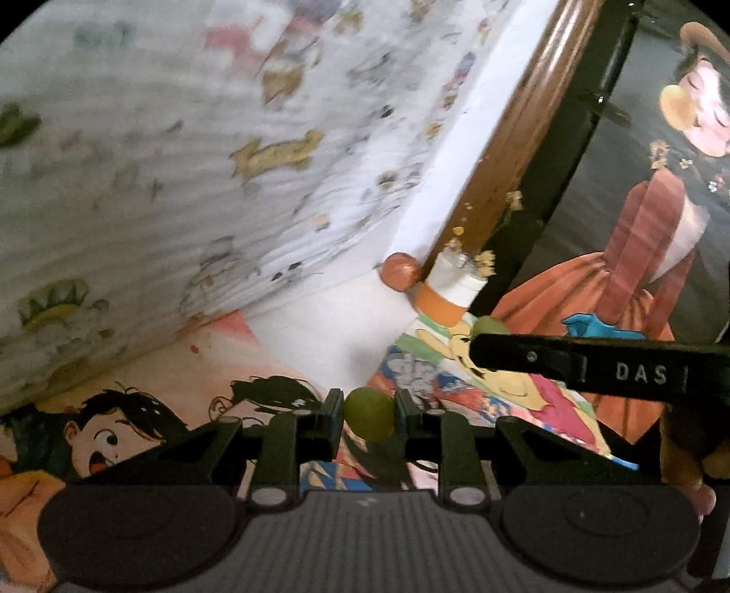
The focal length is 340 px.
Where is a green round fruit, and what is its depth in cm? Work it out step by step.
Location: (368, 408)
Opposite edges: (368, 387), (368, 440)
Span in the image = 440 − 387 = 53 px
True span ≈ 2.5 cm
Distance from the camera = focal length × true span ÷ span in the image = 340 × 2.5 ÷ 53 = 16.0 cm
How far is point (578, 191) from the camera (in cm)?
62.1
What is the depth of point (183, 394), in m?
0.196
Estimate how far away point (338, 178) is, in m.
0.273
